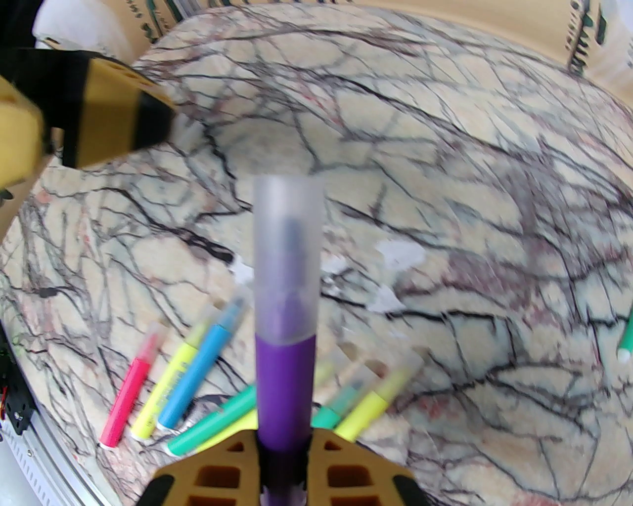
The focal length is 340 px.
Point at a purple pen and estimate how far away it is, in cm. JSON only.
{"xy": [289, 202], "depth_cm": 6.4}
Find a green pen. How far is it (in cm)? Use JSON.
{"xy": [328, 417], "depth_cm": 19.0}
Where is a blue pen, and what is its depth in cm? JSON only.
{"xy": [229, 320], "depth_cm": 23.9}
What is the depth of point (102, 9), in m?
0.445
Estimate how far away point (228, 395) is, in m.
0.225
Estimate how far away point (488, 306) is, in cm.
19.5
